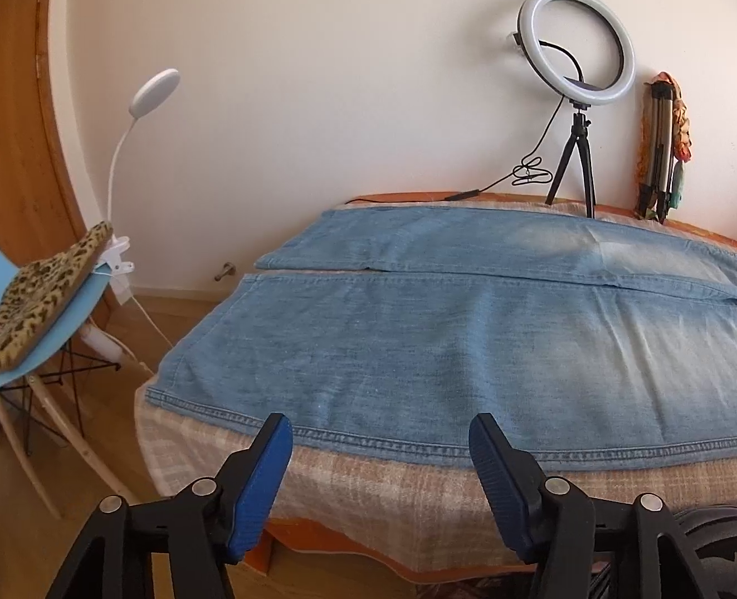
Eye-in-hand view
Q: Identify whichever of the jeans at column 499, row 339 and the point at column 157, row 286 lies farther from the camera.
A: The point at column 157, row 286.
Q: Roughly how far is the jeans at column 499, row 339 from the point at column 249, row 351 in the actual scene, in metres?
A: 0.239 m.
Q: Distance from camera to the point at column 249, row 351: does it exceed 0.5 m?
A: No.
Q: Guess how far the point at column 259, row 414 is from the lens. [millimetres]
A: 254 mm.
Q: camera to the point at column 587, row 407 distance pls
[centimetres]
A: 19.2 cm.
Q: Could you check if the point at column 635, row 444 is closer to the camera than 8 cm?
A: No.
